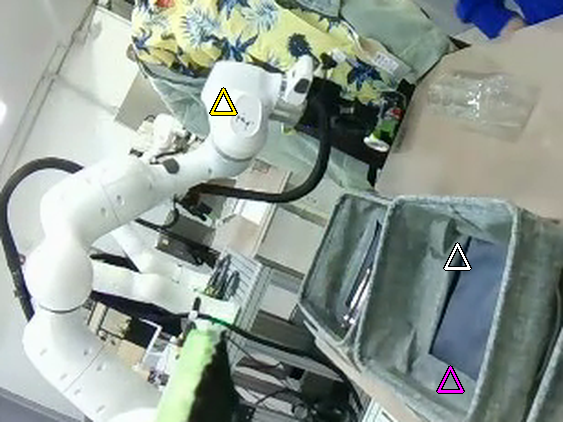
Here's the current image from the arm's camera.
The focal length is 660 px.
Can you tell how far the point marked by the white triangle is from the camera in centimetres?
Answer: 82.3 cm
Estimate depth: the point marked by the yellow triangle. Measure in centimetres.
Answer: 109.8 cm
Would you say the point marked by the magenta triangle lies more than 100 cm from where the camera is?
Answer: nope
